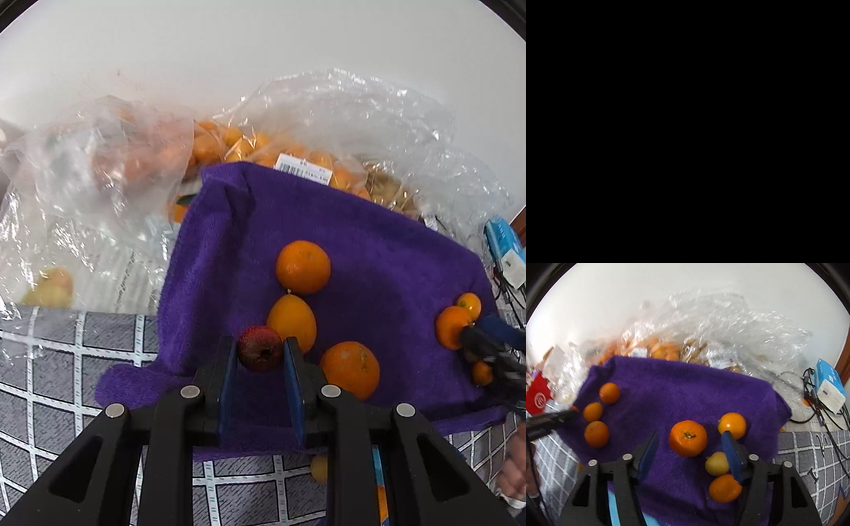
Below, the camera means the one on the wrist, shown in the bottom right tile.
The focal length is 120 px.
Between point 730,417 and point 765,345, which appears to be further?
point 765,345

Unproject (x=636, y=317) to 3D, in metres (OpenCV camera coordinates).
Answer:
(-0.129, -0.200, 0.229)

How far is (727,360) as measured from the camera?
20.2 cm

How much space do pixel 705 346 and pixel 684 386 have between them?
86mm

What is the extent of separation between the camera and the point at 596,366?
207mm

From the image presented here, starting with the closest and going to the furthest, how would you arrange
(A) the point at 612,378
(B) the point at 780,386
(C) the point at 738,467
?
(C) the point at 738,467 → (B) the point at 780,386 → (A) the point at 612,378

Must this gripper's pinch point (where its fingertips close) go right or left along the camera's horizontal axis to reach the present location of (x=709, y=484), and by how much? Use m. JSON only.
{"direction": "right", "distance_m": 0.021}

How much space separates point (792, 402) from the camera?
17.7 centimetres

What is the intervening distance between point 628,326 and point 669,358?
156 mm

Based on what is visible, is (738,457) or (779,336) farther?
(779,336)

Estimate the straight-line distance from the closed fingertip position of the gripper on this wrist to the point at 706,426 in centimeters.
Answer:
3.8

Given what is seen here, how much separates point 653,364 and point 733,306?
0.211m

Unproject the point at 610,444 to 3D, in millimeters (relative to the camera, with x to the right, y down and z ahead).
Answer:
(-118, 64, 149)

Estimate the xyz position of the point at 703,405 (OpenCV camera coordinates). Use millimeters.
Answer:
(20, 7, 183)

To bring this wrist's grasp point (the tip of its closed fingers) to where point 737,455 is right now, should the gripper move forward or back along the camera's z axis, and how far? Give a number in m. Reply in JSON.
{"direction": "back", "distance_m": 0.055}

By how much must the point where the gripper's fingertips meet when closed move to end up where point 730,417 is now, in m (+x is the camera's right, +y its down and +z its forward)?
(0.045, -0.018, 0.009)

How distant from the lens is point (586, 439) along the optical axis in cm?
12.8

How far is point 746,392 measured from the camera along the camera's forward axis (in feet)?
0.572

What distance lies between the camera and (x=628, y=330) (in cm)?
25.2

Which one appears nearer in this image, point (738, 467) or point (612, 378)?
point (738, 467)

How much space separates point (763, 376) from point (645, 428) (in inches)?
8.62

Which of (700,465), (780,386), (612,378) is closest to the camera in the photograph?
(700,465)

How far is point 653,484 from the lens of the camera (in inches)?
4.64

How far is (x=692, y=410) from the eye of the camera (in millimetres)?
179

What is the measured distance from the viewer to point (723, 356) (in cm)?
20.2

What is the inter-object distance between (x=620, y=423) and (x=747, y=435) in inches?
7.32

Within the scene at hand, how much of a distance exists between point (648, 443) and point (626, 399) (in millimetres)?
144
